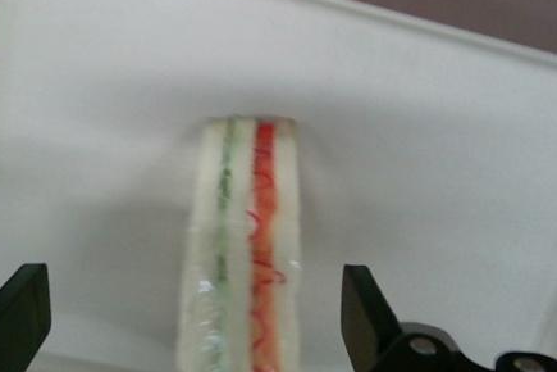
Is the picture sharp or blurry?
It is somewhat blurry, with soft edges and little fine detail.
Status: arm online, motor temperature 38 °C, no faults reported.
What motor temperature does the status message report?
The reported motor temperature is 38 °C.
Quick one: gripper-relative move to the spot at x=54, y=119, all three components in cm?
left by 8.7, up by 3.0, forward by 11.5
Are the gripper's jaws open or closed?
The jaws are open, with a wide gap between them.
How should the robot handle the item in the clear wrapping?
Grip it gently from the sides so that it isn't squashed.
